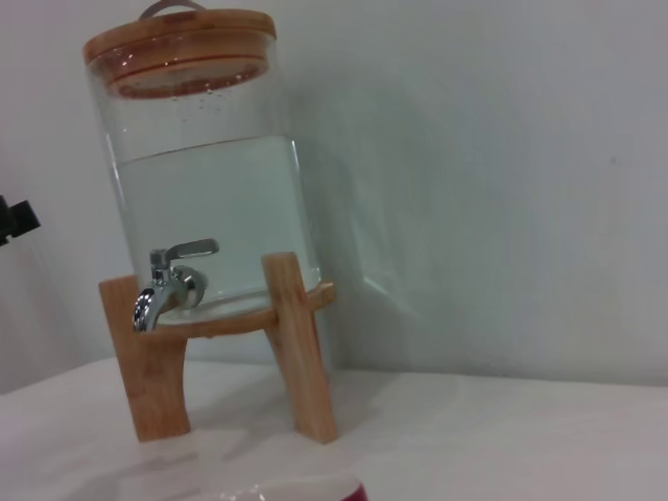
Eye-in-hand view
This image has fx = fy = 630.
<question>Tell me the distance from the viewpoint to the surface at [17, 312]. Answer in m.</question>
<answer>approx. 1.103 metres</answer>
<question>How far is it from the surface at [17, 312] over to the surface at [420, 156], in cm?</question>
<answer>approx. 86.5 centimetres</answer>
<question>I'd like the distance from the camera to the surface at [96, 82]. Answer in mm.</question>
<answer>approx. 479 millimetres</answer>
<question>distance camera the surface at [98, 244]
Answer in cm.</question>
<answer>approx. 89.2 centimetres</answer>
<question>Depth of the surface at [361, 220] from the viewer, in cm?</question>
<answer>approx. 59.4 centimetres</answer>
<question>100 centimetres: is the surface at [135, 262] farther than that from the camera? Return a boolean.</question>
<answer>false</answer>
